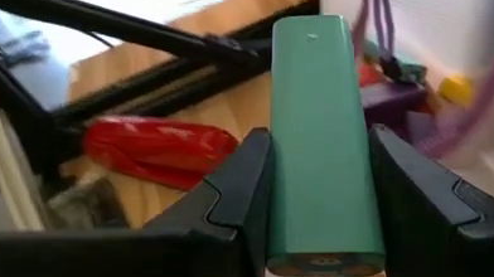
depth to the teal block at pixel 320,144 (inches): 3.9
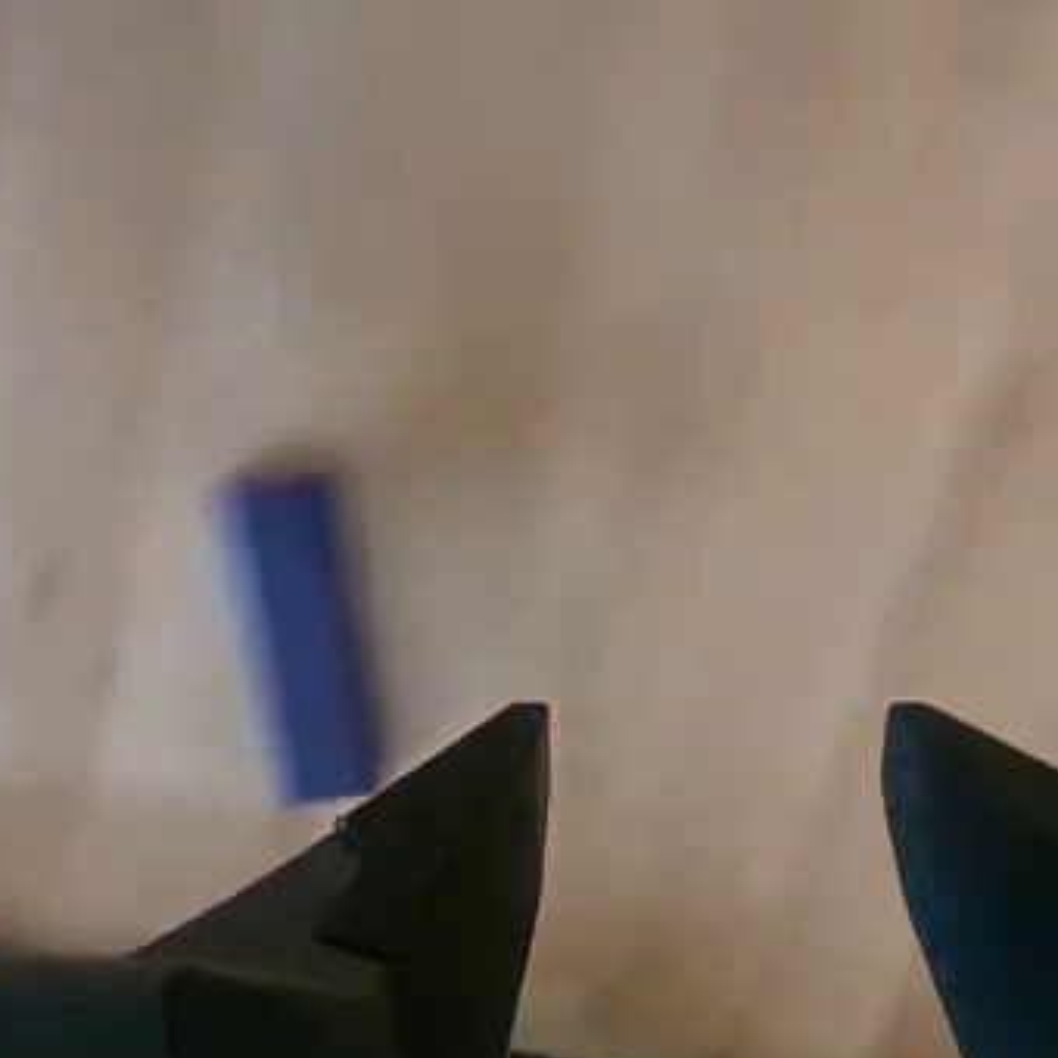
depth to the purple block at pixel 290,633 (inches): 8.4
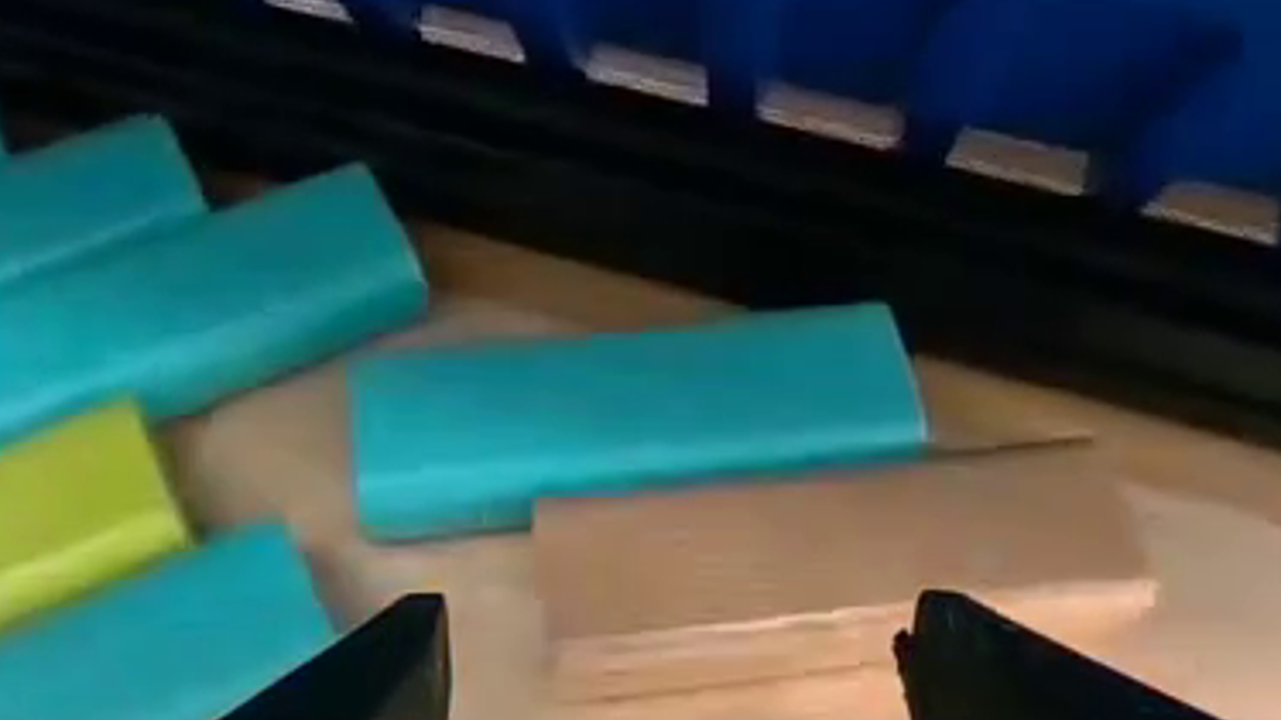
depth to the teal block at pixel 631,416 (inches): 5.6
